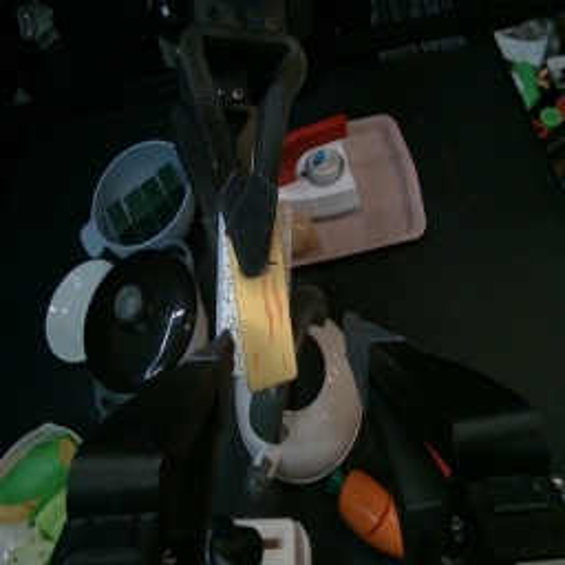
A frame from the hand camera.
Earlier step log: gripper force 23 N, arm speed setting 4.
[request] How far does the camera sit from the point at [126, 27]? Answer in centimetres.
[reply] approximately 62.6 cm
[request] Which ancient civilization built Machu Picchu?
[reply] Machu Picchu was built by the Inca.
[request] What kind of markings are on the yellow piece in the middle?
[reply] Wavy reddish-orange streaks
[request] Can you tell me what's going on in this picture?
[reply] Robot grippers are working over a dark table scattered with toy-like kitchen items, including pots, a tray and pretend food, with a yellow piece held in the middle.
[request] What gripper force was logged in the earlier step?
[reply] 23 N
